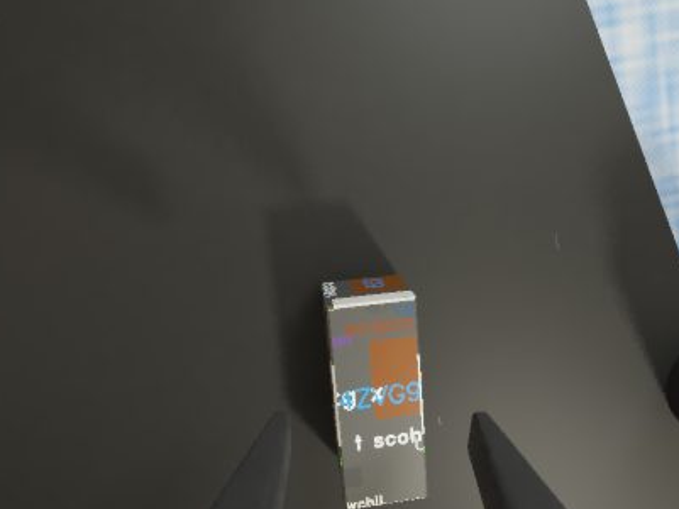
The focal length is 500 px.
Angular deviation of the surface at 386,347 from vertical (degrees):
90
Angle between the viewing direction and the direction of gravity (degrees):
13
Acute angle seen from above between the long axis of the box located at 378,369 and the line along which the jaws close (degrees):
84
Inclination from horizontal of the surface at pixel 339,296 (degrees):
89
